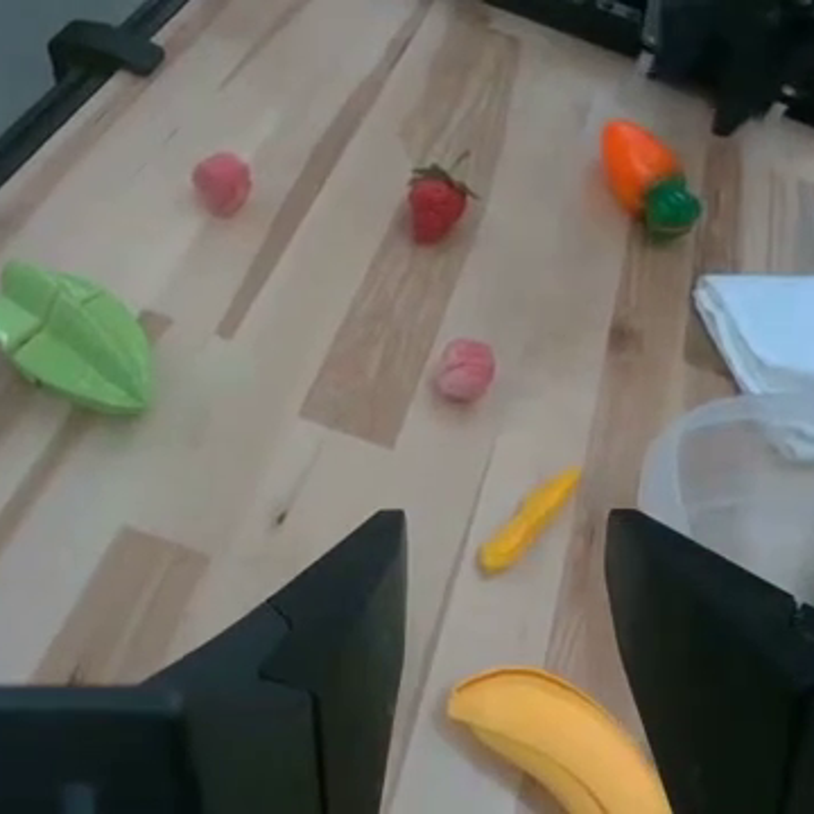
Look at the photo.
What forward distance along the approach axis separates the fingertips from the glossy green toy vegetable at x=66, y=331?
About 18.5 cm, forward only.
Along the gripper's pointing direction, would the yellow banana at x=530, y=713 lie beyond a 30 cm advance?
No
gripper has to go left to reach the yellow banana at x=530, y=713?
No
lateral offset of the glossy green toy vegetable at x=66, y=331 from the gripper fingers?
Probably 15.7 cm left.
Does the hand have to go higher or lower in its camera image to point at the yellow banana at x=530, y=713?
That's a move down.
